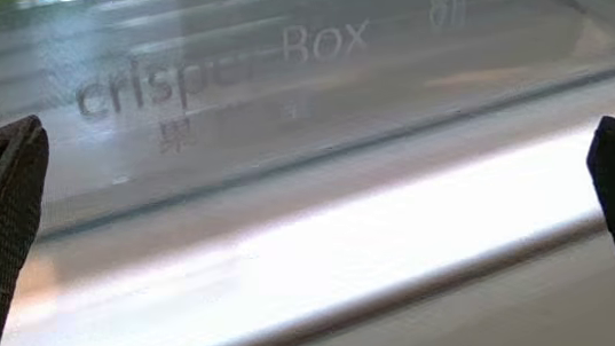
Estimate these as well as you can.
Prompt: The spot at pixel (6, 85) or the spot at pixel (22, 202), farther from camera?
Response: the spot at pixel (6, 85)

Prompt: What's the z-distance of the spot at pixel (40, 56) from the camera?
Response: about 28.6 cm

Prompt: Can you estimate how far the spot at pixel (383, 250) is from the spot at pixel (6, 85)?
Response: about 15.8 cm

Prompt: How much distance separates the camera from the spot at pixel (383, 250)?
Response: about 26.7 cm

Prompt: Distance from camera to the spot at pixel (60, 0): does it exceed 70 cm?
Response: no

Prompt: Give me the range from the camera to the spot at pixel (116, 13).
Response: about 30.1 cm

Prompt: What's the as-the-crow-flies distance from the spot at pixel (116, 13) to the spot at pixel (60, 0)?
Response: about 2.3 cm

Prompt: Depth estimate for the spot at pixel (47, 45), please.
Response: about 28.7 cm

